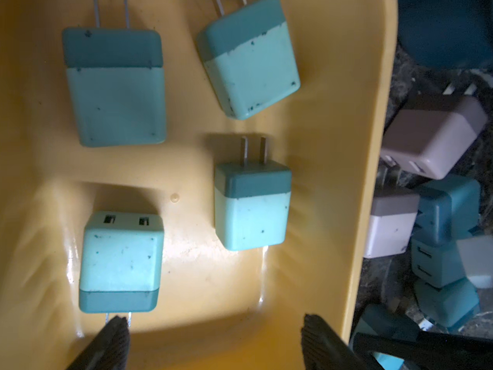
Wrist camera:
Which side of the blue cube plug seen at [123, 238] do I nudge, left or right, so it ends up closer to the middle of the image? Left.
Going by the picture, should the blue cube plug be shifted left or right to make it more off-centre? Left.
